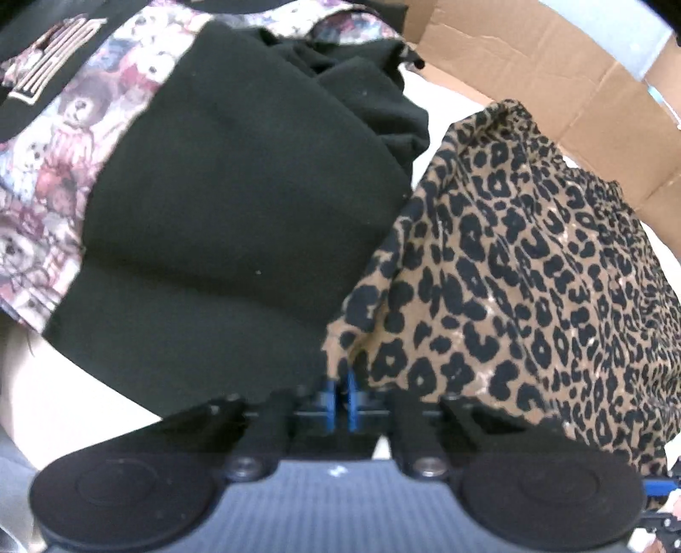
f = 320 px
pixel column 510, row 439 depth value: 2.5 in
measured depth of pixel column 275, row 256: 5.5 in
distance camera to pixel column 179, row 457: 2.1 in
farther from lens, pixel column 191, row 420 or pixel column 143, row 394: pixel column 143, row 394
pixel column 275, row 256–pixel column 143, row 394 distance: 4.1 in
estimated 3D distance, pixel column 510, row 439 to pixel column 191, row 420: 3.3 in
